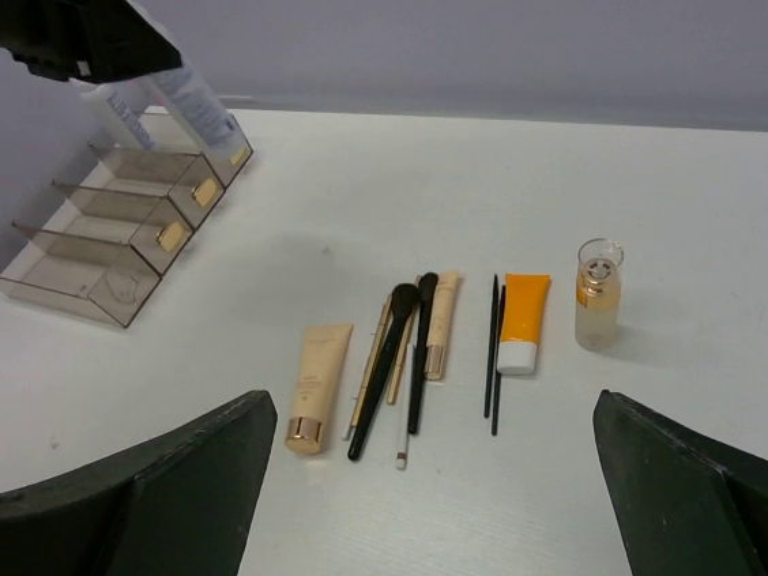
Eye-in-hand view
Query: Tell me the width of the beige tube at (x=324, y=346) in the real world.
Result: 3.6 cm
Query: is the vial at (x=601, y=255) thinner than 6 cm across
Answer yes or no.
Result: Yes
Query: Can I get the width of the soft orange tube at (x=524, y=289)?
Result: 3.4 cm
